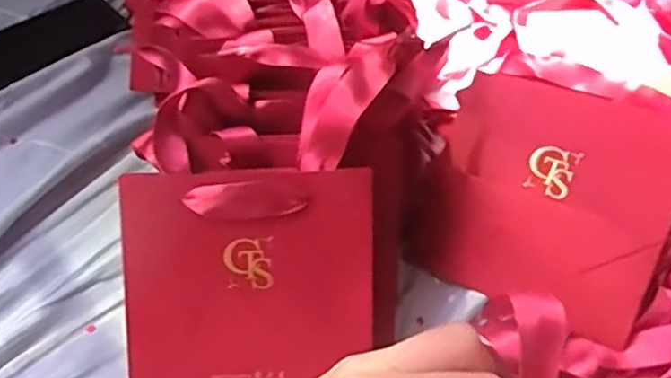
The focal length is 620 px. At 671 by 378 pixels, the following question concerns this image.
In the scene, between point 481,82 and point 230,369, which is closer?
point 230,369

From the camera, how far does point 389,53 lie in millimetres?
360

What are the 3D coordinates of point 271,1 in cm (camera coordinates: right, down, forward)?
(-4.5, -13.0, 42.7)

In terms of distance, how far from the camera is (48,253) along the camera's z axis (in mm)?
410

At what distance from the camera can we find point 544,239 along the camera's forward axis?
402 millimetres

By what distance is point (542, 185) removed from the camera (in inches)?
16.11

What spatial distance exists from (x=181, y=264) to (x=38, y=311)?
0.116m

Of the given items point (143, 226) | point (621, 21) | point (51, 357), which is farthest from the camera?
point (621, 21)

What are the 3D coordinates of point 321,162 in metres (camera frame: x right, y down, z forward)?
(-0.008, -0.015, 0.345)

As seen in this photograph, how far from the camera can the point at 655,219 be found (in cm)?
37.7

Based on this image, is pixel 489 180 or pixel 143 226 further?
pixel 489 180

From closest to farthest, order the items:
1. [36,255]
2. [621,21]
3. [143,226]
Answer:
[143,226] → [36,255] → [621,21]

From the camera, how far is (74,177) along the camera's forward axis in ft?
1.445

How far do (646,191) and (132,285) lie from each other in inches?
11.82

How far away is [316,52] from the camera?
14.78 inches

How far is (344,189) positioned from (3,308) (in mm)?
234

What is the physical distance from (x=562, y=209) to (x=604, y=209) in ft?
0.077

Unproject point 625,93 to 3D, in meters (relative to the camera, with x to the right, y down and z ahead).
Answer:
(0.190, -0.063, 0.430)

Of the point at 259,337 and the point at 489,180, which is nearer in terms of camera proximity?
the point at 259,337

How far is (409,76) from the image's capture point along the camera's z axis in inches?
14.83

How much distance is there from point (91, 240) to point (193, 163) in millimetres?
128

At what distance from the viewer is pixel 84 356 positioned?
370mm
